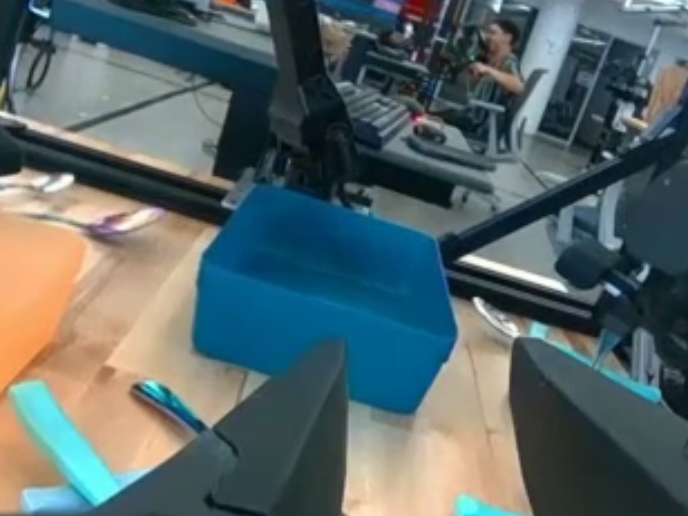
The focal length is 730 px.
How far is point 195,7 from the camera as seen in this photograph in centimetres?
129.8

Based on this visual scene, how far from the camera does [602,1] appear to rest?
460.5cm

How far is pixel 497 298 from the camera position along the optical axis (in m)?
0.808

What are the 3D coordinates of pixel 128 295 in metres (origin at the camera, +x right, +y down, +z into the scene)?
(-0.163, 0.029, 0.556)

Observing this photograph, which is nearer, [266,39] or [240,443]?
[240,443]

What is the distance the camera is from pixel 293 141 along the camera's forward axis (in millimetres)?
725

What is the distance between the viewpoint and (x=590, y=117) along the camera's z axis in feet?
15.286

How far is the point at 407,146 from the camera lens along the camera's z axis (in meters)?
1.256

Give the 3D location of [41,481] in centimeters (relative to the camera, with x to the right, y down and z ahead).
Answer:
(-14.5, 10.7, 35.3)

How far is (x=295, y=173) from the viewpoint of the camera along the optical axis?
2.535 ft

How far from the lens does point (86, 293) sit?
21.30 inches

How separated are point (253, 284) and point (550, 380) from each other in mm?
402

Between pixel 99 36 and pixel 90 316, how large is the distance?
735mm

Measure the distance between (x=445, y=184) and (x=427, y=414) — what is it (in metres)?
0.707

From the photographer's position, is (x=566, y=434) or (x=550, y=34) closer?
(x=566, y=434)

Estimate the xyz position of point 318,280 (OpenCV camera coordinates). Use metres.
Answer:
(-0.024, 0.021, 0.701)

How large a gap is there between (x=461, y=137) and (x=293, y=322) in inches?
41.05

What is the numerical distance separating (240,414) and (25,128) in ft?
2.706

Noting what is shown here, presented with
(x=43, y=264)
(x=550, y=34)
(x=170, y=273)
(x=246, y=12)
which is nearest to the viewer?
(x=43, y=264)

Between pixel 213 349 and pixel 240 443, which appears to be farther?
pixel 213 349

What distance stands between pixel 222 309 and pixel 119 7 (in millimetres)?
802

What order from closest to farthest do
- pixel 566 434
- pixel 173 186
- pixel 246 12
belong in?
pixel 566 434, pixel 173 186, pixel 246 12

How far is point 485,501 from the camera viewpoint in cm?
44.6
